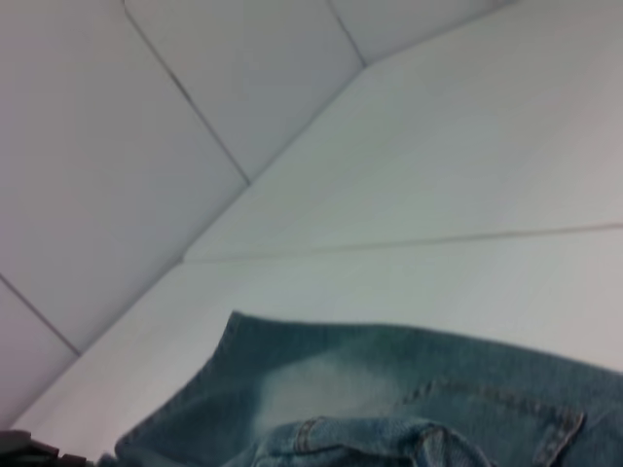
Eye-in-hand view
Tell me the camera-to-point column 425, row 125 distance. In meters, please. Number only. 0.775
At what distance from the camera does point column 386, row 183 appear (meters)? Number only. 0.696
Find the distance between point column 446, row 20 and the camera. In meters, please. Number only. 1.035
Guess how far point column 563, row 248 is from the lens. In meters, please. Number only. 0.421
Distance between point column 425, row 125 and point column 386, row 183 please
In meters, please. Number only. 0.128
